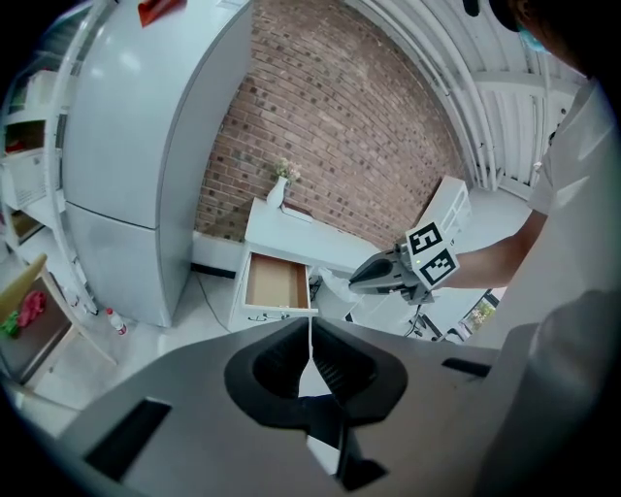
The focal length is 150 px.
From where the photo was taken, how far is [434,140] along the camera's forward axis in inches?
50.21

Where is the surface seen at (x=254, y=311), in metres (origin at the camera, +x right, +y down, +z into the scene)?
(-0.241, 0.268, 0.550)

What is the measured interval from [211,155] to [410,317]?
3.077m

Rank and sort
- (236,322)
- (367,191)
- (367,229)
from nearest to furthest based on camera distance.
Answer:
1. (236,322)
2. (367,191)
3. (367,229)

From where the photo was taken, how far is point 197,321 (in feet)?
2.763

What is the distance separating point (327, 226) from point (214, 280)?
3.980 feet

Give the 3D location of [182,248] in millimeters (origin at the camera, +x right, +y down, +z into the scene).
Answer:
(-898, 20, 814)

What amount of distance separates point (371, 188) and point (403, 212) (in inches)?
27.32

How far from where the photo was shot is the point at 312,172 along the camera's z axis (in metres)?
1.151

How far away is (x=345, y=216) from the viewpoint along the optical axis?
149.5 cm

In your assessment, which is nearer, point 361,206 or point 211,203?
point 211,203

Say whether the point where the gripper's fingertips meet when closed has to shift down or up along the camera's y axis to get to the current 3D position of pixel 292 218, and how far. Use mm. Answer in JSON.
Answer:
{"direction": "up", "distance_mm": 254}

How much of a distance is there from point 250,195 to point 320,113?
0.858 m

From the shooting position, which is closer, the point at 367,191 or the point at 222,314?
the point at 222,314

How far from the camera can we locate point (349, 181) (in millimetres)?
1291

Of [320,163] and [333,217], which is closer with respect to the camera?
[320,163]

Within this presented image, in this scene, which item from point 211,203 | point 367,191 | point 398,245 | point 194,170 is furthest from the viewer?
point 367,191

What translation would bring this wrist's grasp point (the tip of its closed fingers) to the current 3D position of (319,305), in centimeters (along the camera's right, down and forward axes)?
(6.9, 64.1, 153.1)

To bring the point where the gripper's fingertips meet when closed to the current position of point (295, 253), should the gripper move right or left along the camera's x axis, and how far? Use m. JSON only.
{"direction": "left", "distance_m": 0.087}

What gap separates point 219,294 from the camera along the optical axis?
1.147 meters

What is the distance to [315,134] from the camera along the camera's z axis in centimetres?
98.6

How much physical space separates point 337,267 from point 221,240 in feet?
3.396

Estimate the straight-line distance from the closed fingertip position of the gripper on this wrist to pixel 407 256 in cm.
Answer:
21.3

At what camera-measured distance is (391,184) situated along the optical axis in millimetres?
1454

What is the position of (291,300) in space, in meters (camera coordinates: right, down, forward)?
(-0.118, 0.298, 0.769)

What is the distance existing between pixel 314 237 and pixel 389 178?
3.775ft

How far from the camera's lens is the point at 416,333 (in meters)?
1.950
